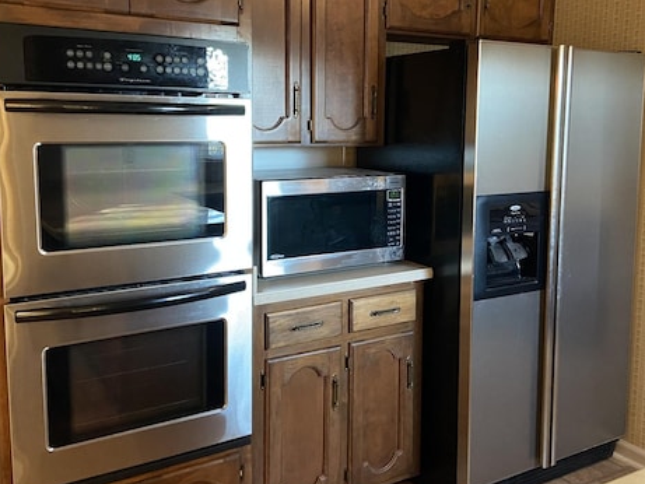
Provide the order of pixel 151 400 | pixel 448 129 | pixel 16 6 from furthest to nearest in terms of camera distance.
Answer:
pixel 448 129 > pixel 151 400 > pixel 16 6

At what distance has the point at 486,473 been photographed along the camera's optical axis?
2.59m

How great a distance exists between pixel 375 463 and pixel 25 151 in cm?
177

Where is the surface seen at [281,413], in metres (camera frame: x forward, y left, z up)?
(2.38, 0.15, -0.62)

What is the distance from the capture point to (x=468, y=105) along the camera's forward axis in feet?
7.66

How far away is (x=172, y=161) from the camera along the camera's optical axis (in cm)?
195

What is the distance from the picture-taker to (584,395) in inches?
110

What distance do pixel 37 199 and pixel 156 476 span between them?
0.94 meters

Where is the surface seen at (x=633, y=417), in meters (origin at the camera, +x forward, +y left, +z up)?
(2.97, -1.45, -0.82)

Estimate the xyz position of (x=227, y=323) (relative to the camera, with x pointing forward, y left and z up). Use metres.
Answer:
(2.11, 0.31, -0.26)

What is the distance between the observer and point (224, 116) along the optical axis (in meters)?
2.00

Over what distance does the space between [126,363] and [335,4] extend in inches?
62.0

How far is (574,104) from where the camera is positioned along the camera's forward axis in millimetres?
2516

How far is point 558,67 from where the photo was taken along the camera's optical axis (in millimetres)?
2452

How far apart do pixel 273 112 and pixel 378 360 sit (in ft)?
3.49

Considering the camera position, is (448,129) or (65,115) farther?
(448,129)

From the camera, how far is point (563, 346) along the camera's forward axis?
2.69 metres

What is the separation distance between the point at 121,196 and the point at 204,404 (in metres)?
0.74

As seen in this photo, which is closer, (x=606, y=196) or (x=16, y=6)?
(x=16, y=6)

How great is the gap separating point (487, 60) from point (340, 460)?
1.63 metres

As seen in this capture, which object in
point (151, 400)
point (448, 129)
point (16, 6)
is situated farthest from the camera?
point (448, 129)

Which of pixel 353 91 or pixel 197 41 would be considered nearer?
pixel 197 41

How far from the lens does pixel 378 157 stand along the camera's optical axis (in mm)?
2852
